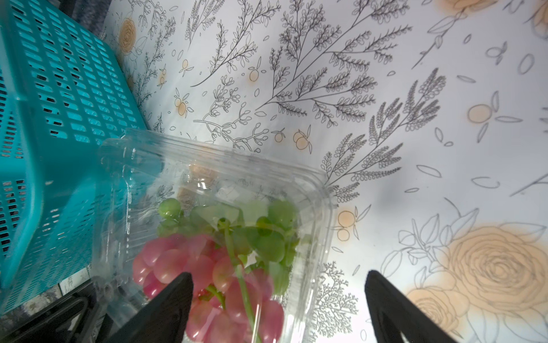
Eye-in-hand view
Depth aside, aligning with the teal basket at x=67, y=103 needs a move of 175 mm to the left and 65 mm up.
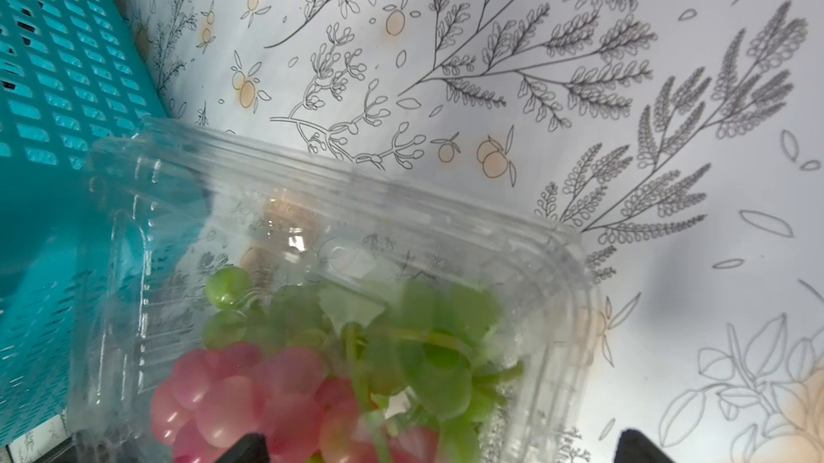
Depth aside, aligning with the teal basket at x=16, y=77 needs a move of 174 mm to the left and 71 mm up.
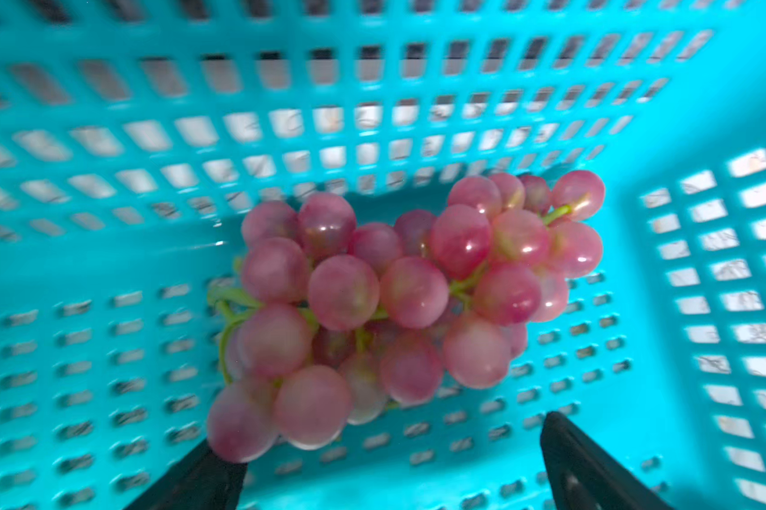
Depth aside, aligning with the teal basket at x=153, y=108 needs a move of 62 mm to the left and 86 mm up.
